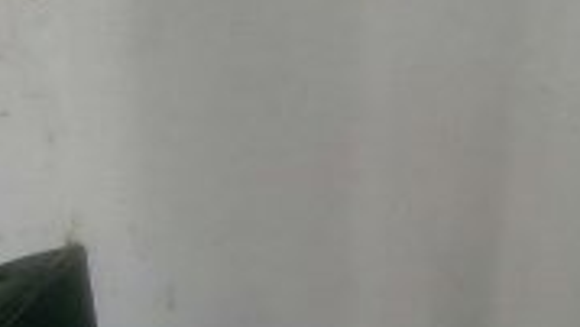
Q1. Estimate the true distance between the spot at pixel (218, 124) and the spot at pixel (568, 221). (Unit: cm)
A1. about 12.4cm

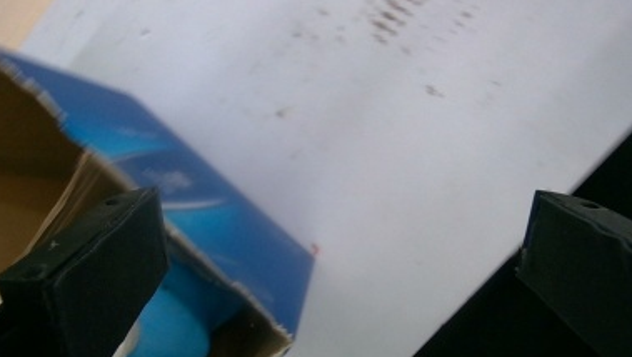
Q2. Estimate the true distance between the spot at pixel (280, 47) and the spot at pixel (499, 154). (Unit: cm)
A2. about 23.1cm

